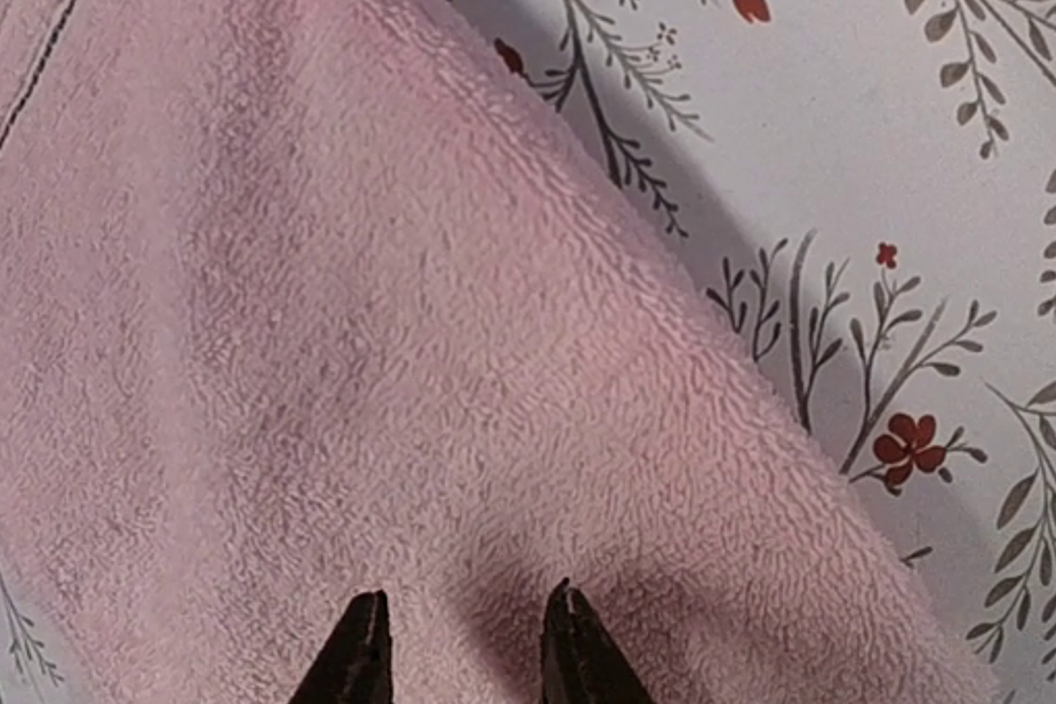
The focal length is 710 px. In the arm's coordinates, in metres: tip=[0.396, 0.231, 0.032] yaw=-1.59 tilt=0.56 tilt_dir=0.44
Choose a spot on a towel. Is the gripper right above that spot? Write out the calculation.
Towel: at (284, 315)
Spot straight below the gripper: (478, 600)
Error right in the picture ≈ -0.030 m
Error up in the picture ≈ 0.045 m
Picture right, in the arm's axes = (cos(yaw), sin(yaw)) = (cos(-1.59), sin(-1.59)) = (-0.019, -1.000)
Picture up, in the arm's axes = (-sin(yaw), cos(yaw)) = (1.000, -0.019)
Move = error right × picture right + error up × picture up = -0.030 × (-0.019, -1.000) + 0.045 × (1.000, -0.019) = (0.046, 0.029) m
Target = tip + move = (0.396, 0.231) + (0.046, 0.029) = (0.442, 0.260) m
Length of the move = √(0.046² + 0.029²) = 0.054 m
Lined up (within 0.02 m)? 0.054 ≥ 0.02, so no
